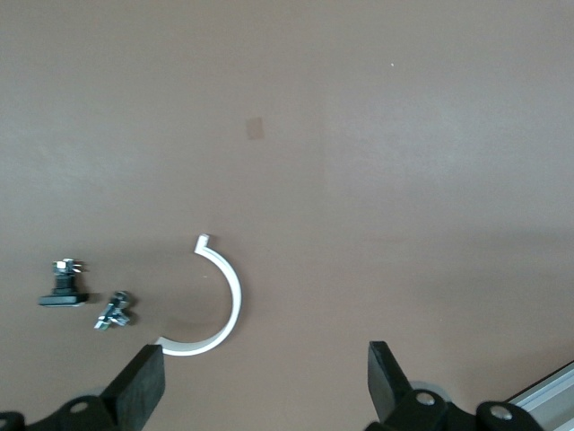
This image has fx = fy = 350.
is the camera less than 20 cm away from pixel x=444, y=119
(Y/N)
N
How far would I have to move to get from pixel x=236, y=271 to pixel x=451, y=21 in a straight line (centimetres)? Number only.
47.0
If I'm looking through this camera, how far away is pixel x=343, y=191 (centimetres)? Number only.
50.4
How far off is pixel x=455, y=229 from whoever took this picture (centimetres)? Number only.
51.6
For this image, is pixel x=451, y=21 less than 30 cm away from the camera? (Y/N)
N
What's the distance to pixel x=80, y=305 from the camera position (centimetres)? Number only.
50.2
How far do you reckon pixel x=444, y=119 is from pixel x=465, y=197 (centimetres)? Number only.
11.7
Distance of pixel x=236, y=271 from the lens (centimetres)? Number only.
50.9
